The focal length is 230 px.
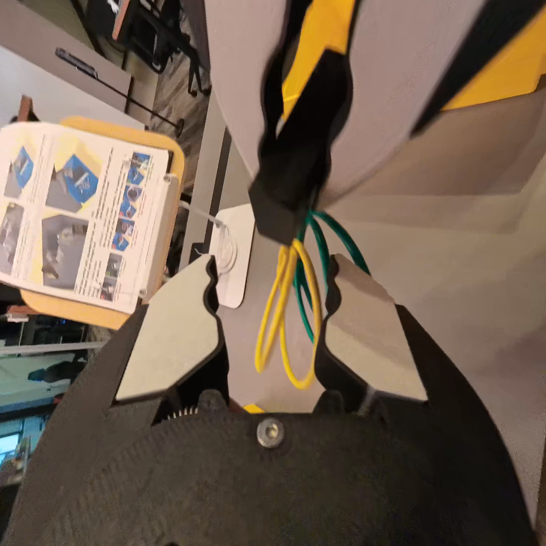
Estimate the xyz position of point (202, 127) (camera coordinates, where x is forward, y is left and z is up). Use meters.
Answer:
(2.517, 0.780, 1.598)

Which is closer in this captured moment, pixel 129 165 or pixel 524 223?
pixel 524 223

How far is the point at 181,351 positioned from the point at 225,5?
0.102 meters

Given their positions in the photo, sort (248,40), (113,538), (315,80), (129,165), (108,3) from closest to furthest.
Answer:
(113,538)
(248,40)
(315,80)
(129,165)
(108,3)

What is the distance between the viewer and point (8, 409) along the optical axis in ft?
12.456

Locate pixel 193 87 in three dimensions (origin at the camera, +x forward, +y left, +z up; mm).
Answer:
(2853, 993, 2307)

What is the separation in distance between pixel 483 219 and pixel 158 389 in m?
0.300

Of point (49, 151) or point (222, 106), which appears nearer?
point (222, 106)

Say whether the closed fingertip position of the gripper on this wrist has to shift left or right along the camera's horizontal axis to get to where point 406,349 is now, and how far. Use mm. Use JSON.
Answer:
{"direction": "right", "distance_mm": 41}

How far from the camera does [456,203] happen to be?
9.50 inches

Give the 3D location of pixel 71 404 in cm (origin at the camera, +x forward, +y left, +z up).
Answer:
(5.7, 5.0, -3.3)

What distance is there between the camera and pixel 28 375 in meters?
4.136

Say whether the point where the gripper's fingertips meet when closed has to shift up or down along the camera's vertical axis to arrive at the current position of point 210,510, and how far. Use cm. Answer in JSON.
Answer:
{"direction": "down", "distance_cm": 5.1}

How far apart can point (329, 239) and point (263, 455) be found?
325 mm

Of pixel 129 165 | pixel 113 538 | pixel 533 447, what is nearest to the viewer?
pixel 113 538

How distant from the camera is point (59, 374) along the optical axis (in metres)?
4.545

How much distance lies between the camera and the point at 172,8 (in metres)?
2.044

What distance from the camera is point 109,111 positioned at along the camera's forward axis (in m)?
3.775

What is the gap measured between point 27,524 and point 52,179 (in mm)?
524

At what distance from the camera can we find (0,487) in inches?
29.41

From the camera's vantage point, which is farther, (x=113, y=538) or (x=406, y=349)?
(x=406, y=349)

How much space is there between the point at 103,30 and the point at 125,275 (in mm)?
2964

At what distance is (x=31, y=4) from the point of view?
13.605 feet

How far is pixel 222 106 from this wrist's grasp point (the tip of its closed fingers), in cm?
7.9

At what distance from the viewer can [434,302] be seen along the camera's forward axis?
0.243 meters

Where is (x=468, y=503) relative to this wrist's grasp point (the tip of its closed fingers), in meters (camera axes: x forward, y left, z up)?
(-0.102, -0.034, -0.051)

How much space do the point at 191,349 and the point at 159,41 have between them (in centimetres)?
319.4
